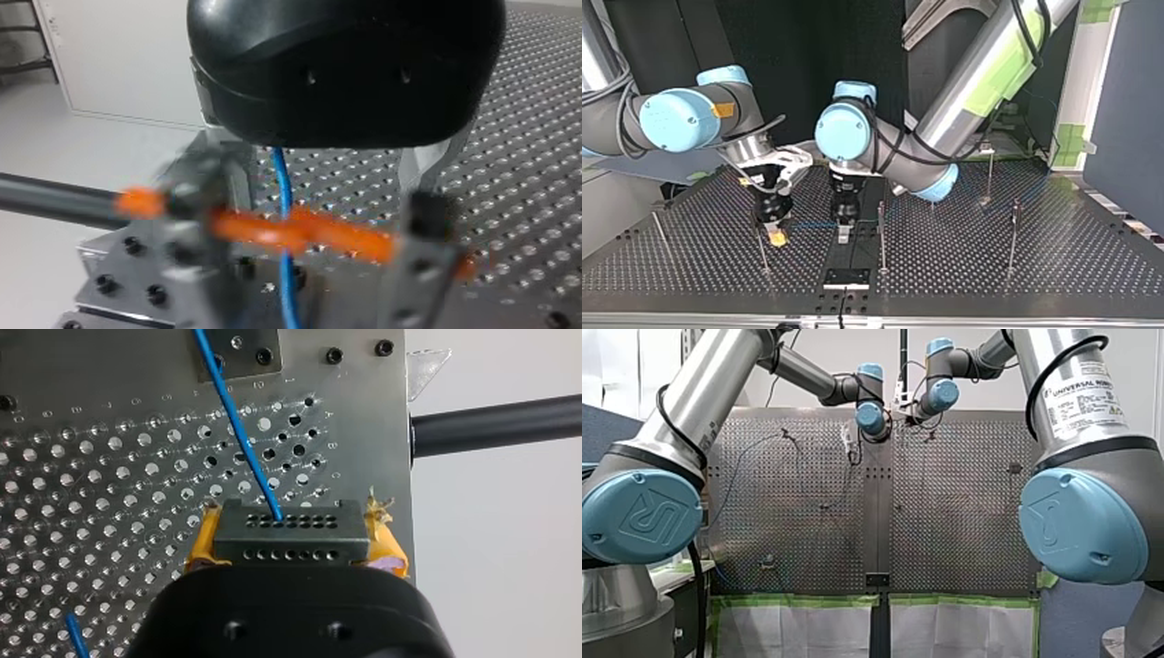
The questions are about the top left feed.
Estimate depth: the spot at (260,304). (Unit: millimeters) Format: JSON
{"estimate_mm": 226}
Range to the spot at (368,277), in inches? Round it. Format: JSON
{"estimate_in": 10}
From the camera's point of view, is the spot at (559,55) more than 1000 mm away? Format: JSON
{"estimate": false}
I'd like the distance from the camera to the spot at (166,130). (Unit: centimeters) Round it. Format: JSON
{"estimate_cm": 167}
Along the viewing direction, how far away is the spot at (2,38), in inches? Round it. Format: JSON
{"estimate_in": 71}
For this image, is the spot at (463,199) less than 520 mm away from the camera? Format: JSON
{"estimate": true}
